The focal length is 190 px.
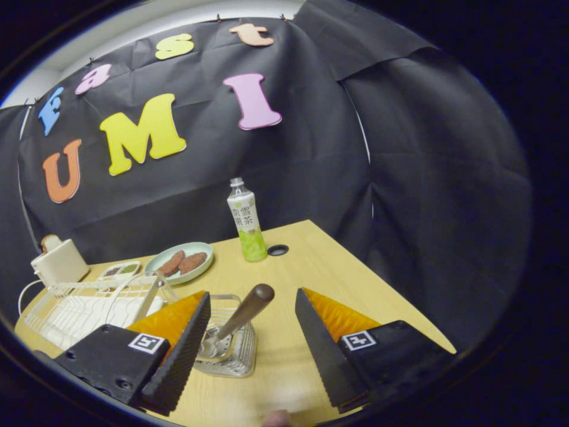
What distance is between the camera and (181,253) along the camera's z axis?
0.485 meters

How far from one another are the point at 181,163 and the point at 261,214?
0.370 metres

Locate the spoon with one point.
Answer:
(238, 323)

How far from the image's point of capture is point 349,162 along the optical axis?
0.761m

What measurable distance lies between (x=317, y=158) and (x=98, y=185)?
0.911m

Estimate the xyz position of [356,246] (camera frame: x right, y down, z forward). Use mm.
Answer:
(361, 181, 886)

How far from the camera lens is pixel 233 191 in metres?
0.401

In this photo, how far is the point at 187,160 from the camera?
0.595 meters

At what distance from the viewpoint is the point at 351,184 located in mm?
793

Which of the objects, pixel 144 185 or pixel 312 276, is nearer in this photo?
pixel 312 276

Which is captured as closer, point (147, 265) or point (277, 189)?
point (147, 265)

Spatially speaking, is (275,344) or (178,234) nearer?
(275,344)

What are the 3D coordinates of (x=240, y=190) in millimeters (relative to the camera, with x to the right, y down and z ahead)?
(-93, -59, 403)

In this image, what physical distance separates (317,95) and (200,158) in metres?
0.590

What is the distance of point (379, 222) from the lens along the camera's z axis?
0.817 metres

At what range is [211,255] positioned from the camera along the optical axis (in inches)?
17.20

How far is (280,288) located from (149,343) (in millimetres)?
281

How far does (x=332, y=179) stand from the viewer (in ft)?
2.526

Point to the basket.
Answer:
[232,350]
